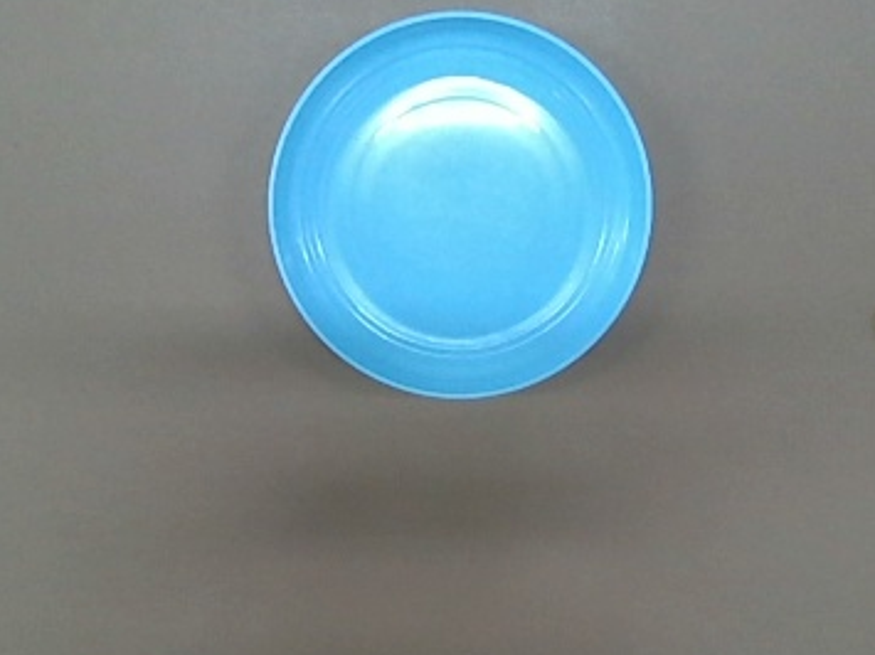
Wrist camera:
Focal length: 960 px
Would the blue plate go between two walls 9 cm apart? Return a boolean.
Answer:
false
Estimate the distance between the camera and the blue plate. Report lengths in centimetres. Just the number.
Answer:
51.0
